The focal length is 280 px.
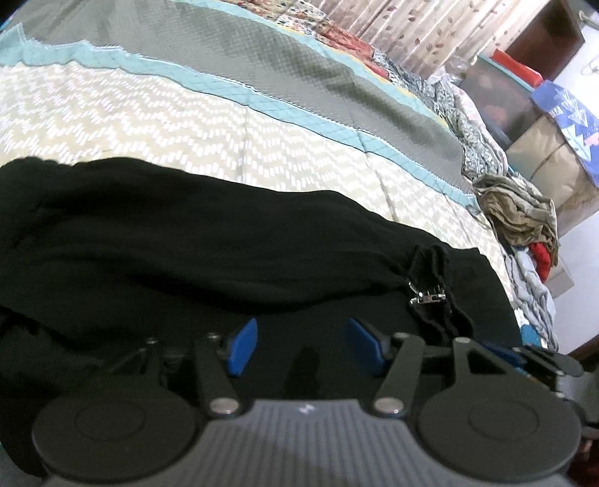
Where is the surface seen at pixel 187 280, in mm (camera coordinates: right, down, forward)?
(-67, 14, 147)

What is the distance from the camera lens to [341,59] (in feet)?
1.81

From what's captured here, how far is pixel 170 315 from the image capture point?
0.14m

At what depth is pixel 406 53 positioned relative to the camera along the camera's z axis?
106.3 centimetres

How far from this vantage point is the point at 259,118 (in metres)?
0.36

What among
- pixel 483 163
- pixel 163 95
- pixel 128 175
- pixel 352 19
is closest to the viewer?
pixel 128 175

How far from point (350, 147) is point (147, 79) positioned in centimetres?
34.7

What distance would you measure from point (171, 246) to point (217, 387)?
11.9cm

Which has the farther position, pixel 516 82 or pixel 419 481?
pixel 516 82

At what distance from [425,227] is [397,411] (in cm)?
37.7

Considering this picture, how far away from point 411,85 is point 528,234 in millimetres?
691

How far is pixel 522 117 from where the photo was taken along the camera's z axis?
768 millimetres

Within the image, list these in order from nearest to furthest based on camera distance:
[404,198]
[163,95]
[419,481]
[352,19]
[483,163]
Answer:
1. [419,481]
2. [163,95]
3. [404,198]
4. [483,163]
5. [352,19]

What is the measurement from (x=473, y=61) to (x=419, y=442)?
1656 mm

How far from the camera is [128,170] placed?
0.14 metres

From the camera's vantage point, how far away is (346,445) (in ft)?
0.15

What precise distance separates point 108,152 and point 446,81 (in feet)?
4.49

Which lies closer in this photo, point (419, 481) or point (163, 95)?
point (419, 481)

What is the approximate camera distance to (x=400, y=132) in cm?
63.5

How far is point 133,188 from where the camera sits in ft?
0.48

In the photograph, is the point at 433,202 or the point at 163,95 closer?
the point at 163,95

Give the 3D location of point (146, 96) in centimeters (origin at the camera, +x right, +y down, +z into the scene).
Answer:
(-19.9, -19.7, 26.1)

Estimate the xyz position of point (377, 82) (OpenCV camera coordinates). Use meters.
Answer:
(0.182, -0.448, 0.602)
